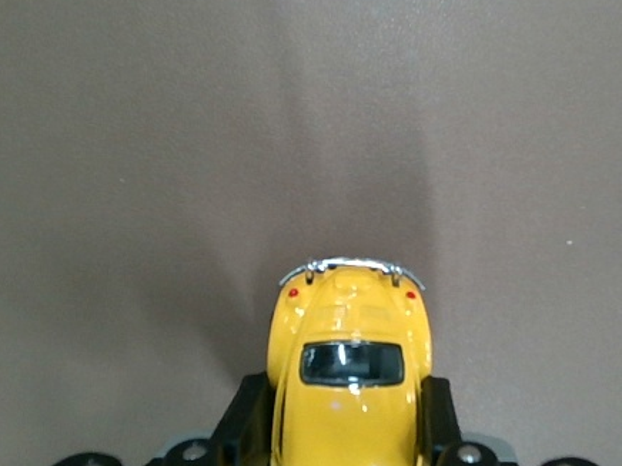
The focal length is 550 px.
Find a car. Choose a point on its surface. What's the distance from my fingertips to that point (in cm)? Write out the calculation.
Where the fingertips would meet: at (349, 409), depth: about 16.4 cm
Car: at (348, 338), depth: about 14.1 cm
Ahead = object depth - fingertip depth = 14.1 - 16.4 = -2.3 cm
Right of the fingertips: about 0.1 cm
Down from the fingertips: about -2.7 cm
Total distance = sqrt(ahead^2 + right^2 + down^2) = sqrt((-2.3)^2 + 0.1^2 + (-2.7)^2) = 3.5 cm
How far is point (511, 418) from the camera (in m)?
0.177
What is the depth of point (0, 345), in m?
0.156
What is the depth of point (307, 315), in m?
0.145
